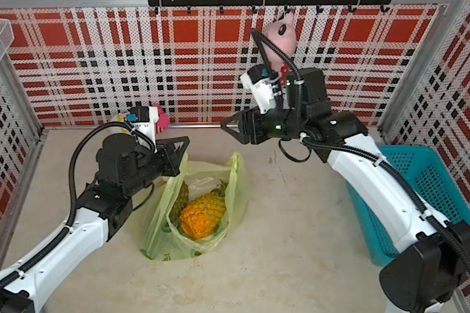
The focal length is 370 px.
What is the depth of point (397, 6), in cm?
95.4
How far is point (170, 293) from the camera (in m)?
0.886
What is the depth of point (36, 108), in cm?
121.5
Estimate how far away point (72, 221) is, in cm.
56.2
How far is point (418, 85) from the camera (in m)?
1.101
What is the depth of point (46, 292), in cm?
48.0
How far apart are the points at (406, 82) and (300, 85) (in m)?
0.675
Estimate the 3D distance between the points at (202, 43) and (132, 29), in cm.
20.0
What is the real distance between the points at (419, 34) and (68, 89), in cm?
103.5
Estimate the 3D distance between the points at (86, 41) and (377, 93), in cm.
91.3
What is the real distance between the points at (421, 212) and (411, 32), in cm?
73.9
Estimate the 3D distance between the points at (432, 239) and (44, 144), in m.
1.106
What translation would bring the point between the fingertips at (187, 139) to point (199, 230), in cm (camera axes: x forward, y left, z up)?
12.1, -2.6, -21.9
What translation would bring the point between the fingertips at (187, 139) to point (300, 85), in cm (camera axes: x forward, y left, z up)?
-16.7, -19.5, 8.1
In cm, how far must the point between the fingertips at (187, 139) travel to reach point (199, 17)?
38.7
